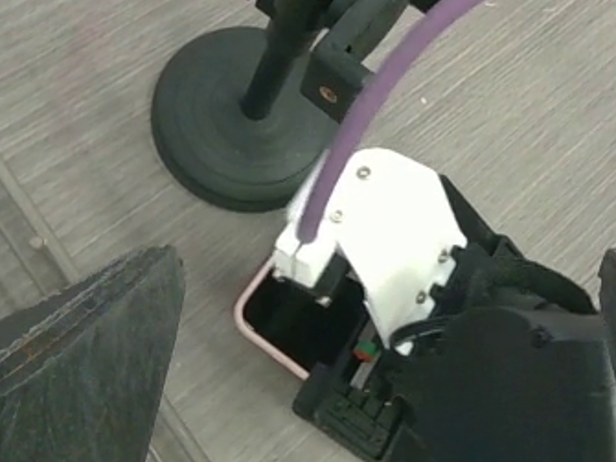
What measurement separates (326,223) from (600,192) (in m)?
0.29

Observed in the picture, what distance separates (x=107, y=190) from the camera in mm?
410

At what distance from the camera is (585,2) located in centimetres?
50.8

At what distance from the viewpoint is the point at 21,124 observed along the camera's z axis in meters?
0.41

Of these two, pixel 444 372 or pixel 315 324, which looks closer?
pixel 444 372

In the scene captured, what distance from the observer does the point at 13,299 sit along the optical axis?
39.0cm

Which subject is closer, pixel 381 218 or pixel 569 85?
pixel 381 218

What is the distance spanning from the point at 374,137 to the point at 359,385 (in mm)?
197

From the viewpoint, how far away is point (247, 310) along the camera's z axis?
0.41 meters

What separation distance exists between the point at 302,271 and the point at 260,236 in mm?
171

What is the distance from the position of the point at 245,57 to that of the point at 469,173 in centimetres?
15.9

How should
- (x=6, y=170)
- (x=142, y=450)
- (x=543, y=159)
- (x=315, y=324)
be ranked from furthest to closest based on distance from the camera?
1. (x=543, y=159)
2. (x=315, y=324)
3. (x=6, y=170)
4. (x=142, y=450)

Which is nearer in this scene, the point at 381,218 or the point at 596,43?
the point at 381,218

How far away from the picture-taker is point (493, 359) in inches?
7.58

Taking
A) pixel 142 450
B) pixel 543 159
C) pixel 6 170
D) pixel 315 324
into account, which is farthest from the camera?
pixel 543 159

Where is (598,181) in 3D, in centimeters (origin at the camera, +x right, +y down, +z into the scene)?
(20.2, -3.4, 48.0)

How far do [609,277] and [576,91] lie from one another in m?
0.39

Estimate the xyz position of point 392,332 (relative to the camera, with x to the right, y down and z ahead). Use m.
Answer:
(0.033, 0.038, 0.278)

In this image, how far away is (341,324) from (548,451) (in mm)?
223

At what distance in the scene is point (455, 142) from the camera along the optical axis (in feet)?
1.51

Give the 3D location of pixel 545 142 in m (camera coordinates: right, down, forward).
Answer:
(0.162, -0.060, 0.477)

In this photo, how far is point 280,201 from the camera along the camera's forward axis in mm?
421

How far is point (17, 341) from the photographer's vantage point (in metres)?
0.10
